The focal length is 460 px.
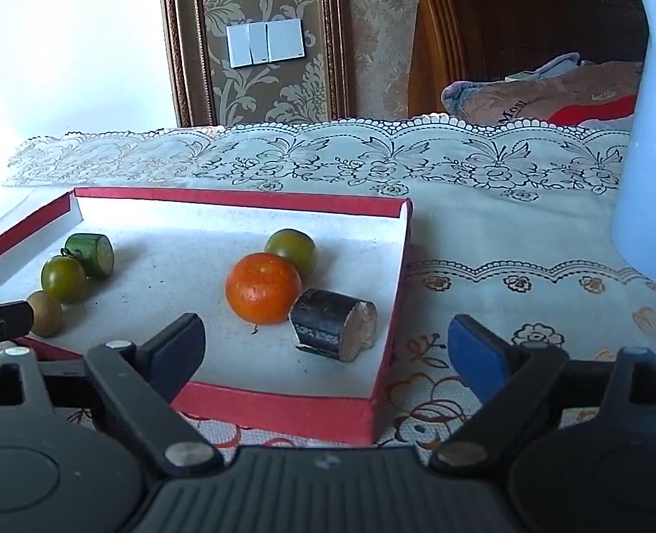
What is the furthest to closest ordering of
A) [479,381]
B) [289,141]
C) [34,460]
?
[289,141] > [479,381] > [34,460]

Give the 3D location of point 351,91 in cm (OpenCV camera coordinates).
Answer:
(5.8, -43.3, 109.6)

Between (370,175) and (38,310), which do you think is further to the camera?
(370,175)

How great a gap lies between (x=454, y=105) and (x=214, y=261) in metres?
0.92

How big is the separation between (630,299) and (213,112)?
85.4 cm

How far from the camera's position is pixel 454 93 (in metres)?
1.05

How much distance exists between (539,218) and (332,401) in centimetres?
26.2

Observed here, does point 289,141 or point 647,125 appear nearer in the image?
point 647,125

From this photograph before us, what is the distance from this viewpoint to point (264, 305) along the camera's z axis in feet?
0.82

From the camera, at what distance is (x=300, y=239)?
0.29 m

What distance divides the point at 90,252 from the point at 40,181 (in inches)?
12.15

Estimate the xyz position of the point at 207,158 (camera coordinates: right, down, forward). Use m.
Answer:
(-0.145, -0.128, 0.535)

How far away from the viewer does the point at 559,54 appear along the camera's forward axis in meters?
1.32

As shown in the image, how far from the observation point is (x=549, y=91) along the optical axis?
100.9 cm

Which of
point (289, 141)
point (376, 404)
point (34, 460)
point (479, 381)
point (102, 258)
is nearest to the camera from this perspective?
point (34, 460)

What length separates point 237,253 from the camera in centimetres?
33.7

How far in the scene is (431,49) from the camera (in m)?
1.06

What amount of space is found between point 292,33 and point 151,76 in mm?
317

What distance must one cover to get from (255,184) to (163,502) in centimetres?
41.8

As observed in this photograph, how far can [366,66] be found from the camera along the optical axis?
1.10 metres

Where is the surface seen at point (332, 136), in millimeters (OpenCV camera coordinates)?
(6, -159, 554)

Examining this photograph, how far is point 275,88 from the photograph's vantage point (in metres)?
0.96
